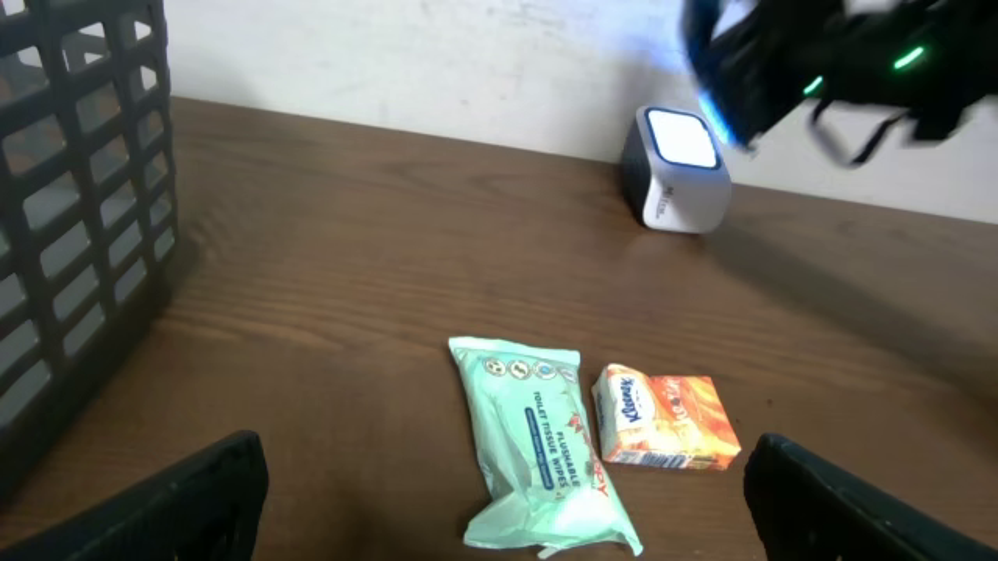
What's the actual width across the small orange-white packet located at column 663, row 421?
5.2cm
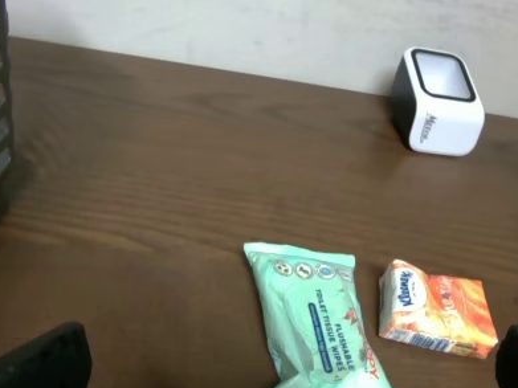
What's the actual width across the orange packet located at column 433, row 306?
5.2cm
